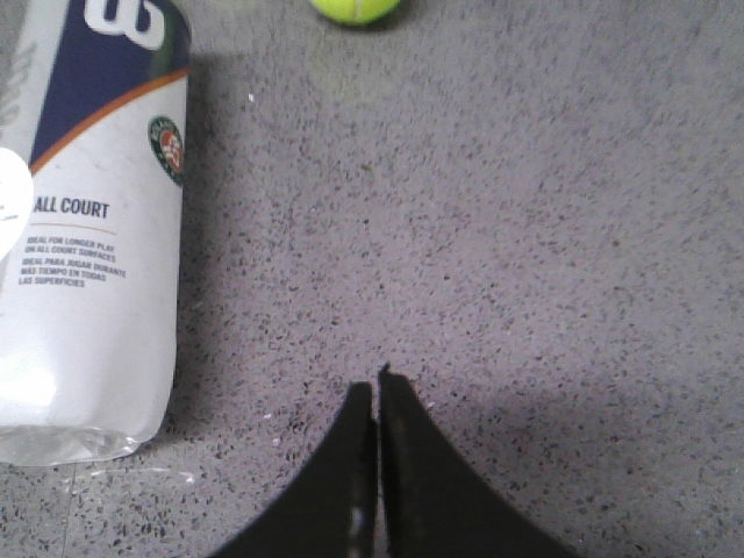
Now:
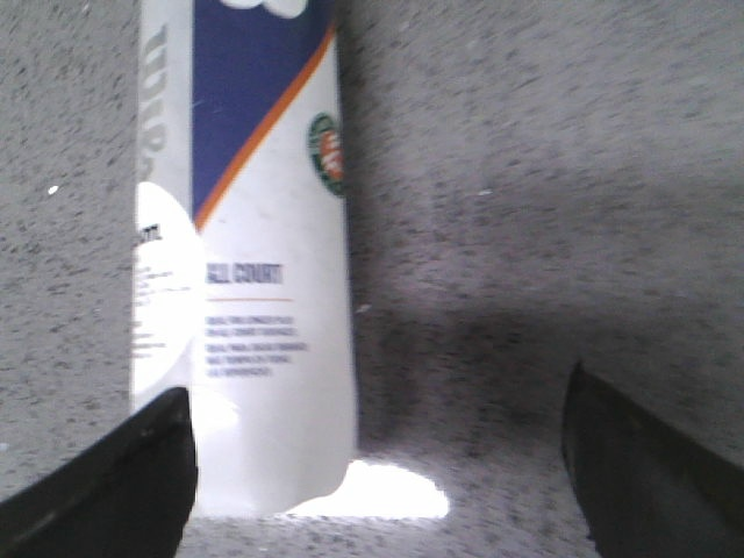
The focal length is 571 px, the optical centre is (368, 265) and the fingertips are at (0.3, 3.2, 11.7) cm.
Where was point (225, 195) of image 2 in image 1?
[64, 149]
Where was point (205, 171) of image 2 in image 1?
[49, 131]
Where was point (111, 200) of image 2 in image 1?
out of view
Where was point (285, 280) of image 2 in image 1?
[110, 217]
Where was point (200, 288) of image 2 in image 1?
[26, 216]
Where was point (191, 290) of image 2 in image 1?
[18, 217]
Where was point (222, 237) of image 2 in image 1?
[55, 178]
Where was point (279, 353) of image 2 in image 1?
[95, 272]
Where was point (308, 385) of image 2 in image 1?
[122, 304]
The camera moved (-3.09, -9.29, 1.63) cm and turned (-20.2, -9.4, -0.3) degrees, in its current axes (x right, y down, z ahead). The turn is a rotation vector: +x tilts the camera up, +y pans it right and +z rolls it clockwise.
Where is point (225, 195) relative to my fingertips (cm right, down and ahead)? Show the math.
In image 1: (64, 149)
Lens distortion: small
Without the rotation = (64, 149) rotated by (20.2, 9.4, 0.3) degrees = (144, -70)
Disparity in y = -70 - 195 = -265 px
Pixels from centre = -70 - 265 = -335 px
Depth = (focal length * move down - pixels from centre * move ahead) / disparity = (571 * (-9.29) - (-335) * 1.63) / (-265) = (-5304.59 - (-546.05)) / (-265) = -4758.54 / (-265) = 18.0 cm
Right of the camera = (x - centre x) * depth / focal length = (225 - 368) * 18.0 / 571 = -4.5 cm
Down from the camera = (y - centre y) * depth / focal length = (195 - 265) * 18.0 / 571 = -2.2 cm
From the fingertips = (right, down, depth) - fingertips = (-4.5, -2.2, 18.0) - (0.3, 3.2, 11.7) = (-4.8, -5.4, 6.3) cm
Between the fingers? no
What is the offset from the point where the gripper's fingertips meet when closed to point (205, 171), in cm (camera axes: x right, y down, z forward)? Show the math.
In image 1: (49, 131)
Lens distortion: small
Without the rotation = (49, 131) rotated by (20.2, 9.4, 0.3) degrees = (126, -91)
Disparity in y = -91 - 171 = -262 px
Pixels from centre = -91 - 265 = -356 px
Depth = (focal length * move down - pixels from centre * move ahead) / disparity = (571 * (-9.29) - (-356) * 1.63) / (-262) = (-5304.59 - (-580.28)) / (-262) = -4724.31 / (-262) = 18.0 cm
Right of the camera = (x - centre x) * depth / focal length = (205 - 368) * 18.0 / 571 = -5.1 cm
Down from the camera = (y - centre y) * depth / focal length = (171 - 265) * 18.0 / 571 = -3.0 cm
From the fingertips = (right, down, depth) - fingertips = (-5.1, -3.0, 18.0) - (0.3, 3.2, 11.7) = (-5.4, -6.2, 6.3) cm
Between the fingers? no
